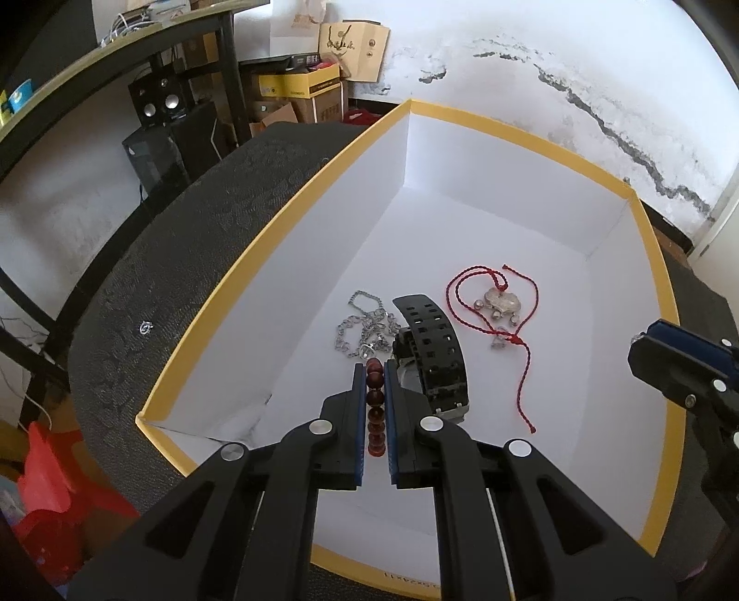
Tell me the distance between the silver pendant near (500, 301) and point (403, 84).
149.7 cm

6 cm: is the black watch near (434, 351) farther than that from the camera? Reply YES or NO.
YES

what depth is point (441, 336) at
14.0 cm

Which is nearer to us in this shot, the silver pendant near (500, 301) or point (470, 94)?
the silver pendant near (500, 301)

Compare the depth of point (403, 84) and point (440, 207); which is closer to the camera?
point (440, 207)

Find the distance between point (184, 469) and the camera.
7.1 cm

